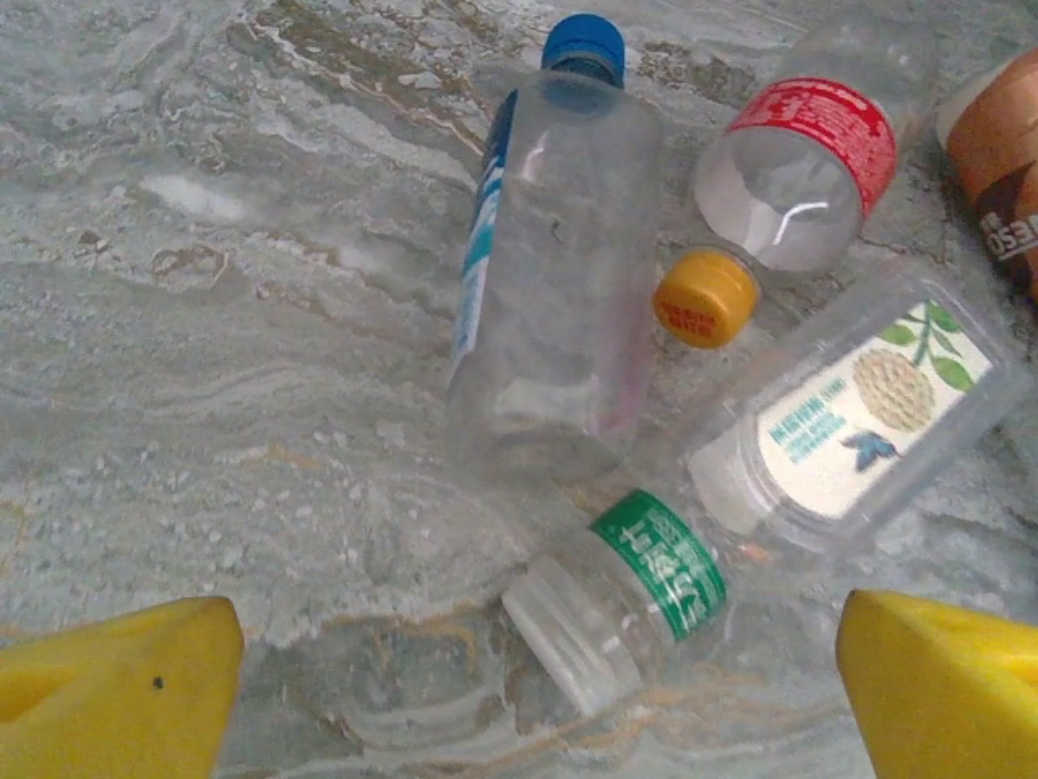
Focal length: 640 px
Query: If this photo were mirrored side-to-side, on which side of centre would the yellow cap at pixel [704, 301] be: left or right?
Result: left
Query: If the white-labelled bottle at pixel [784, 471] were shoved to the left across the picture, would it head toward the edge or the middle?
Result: the middle
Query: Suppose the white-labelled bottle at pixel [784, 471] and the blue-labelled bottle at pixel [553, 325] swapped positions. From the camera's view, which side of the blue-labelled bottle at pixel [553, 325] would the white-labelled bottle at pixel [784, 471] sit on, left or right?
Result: left
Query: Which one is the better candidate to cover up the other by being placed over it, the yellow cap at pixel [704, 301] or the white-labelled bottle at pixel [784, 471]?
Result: the white-labelled bottle
